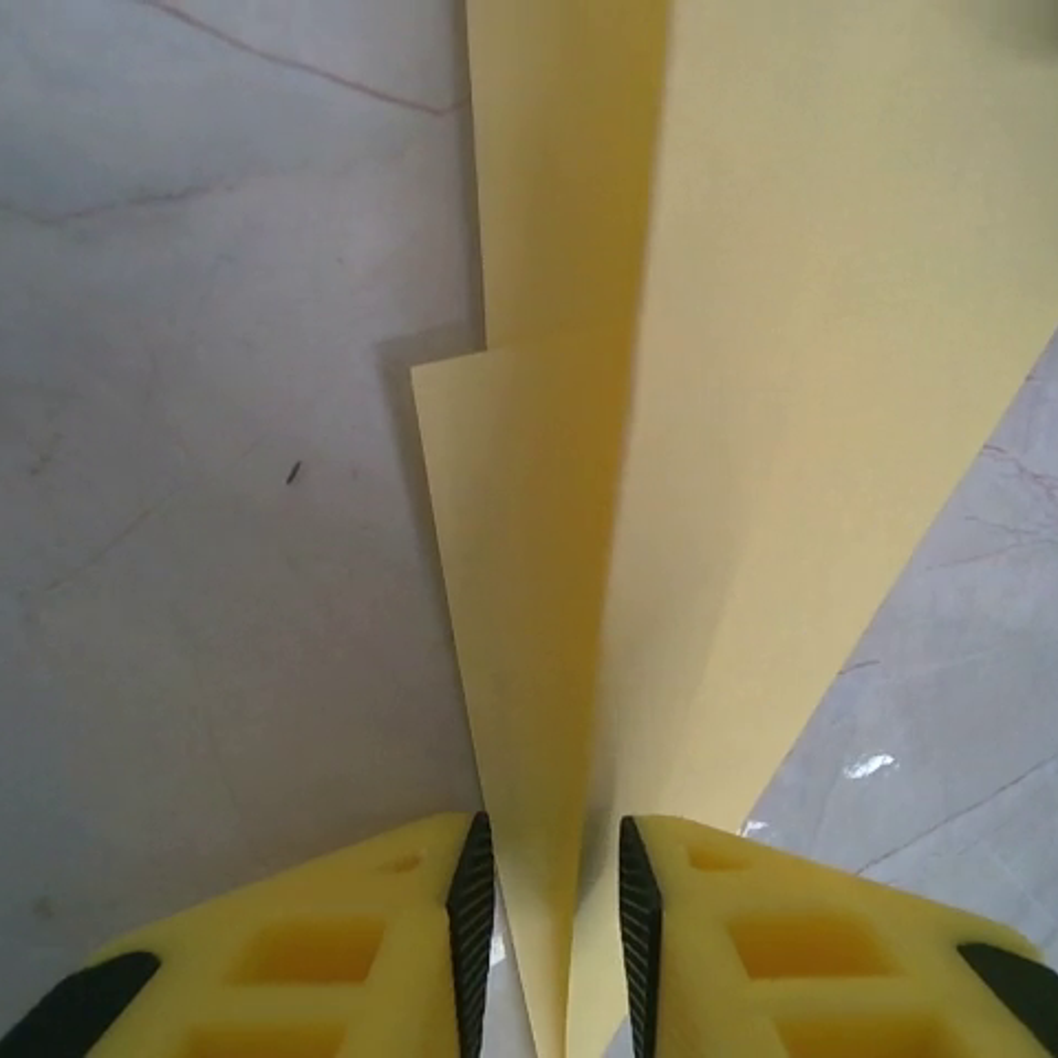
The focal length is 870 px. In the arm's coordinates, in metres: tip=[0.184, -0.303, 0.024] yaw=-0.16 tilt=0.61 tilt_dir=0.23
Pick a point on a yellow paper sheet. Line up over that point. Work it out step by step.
Yellow paper sheet: at (851, 225)
Going straight down, the gripper lands at: (530, 837)
Gap right in the picture ≈ 0.046 m
Gap up in the picture ≈ 0.067 m
Picture right, in the arm's axes = (cos(yaw), sin(yaw)) = (cos(-0.16), sin(-0.16)) = (0.987, -0.159)
Picture up, in the arm's axes = (-sin(yaw), cos(yaw)) = (0.159, 0.987)
Move = gap right × picture right + gap up × picture up = 0.046 × (0.987, -0.159) + 0.067 × (0.159, 0.987) = (0.056, 0.059) m
New position = tip + move = (0.184, -0.303) + (0.056, 0.059) = (0.240, -0.244) m
Length of the move = √(0.056² + 0.059²) = 0.081 m
Already lined up (within 0.02 m)? 0.081 ≥ 0.02, so no
